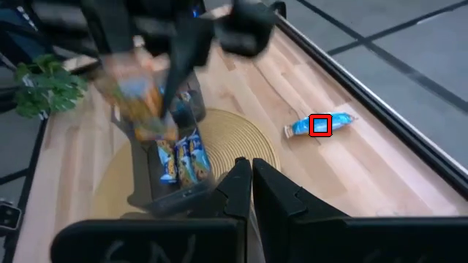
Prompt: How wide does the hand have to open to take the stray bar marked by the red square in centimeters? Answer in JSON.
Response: {"value_cm": 3.7}

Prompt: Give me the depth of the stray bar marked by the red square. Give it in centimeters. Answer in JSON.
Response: {"value_cm": 45.6}

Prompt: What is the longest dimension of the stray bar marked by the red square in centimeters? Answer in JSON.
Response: {"value_cm": 13.5}

